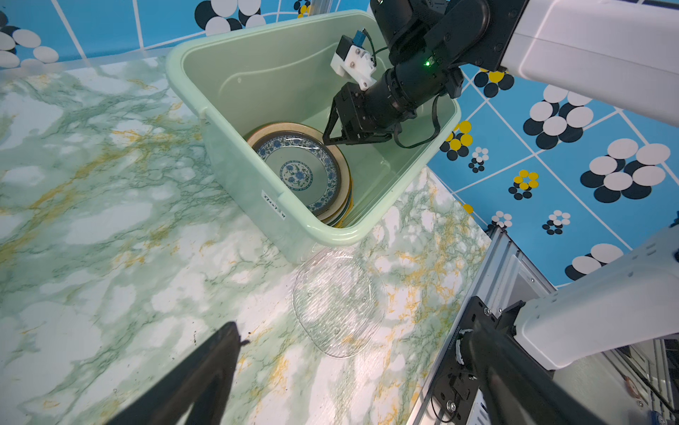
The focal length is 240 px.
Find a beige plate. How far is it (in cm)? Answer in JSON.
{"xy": [277, 127], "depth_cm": 39.7}
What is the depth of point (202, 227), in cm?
34.3
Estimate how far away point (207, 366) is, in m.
0.076
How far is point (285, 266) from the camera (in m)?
0.368
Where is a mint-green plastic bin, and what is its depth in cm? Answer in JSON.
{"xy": [251, 77], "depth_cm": 31.6}
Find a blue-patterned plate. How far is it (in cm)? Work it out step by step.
Location: (312, 169)
Edge pixels: (272, 124), (344, 201)
Size in the image = sqrt((344 - 272)^2 + (201 - 124)^2) = 105 px
True size: about 17.0 cm
Distance from the camera = focal length * true size / size in the image = 240 * 17.0 / 105 = 38.9 cm
